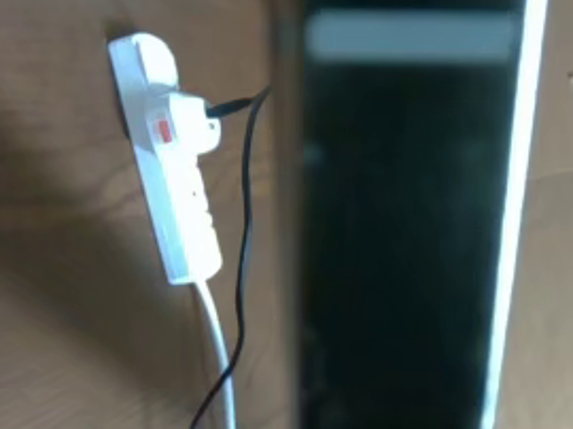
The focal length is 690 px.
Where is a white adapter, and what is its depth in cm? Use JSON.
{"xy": [170, 128], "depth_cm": 53.2}
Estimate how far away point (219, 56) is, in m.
0.755
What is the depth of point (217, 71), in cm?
74.1
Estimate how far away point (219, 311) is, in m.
0.640
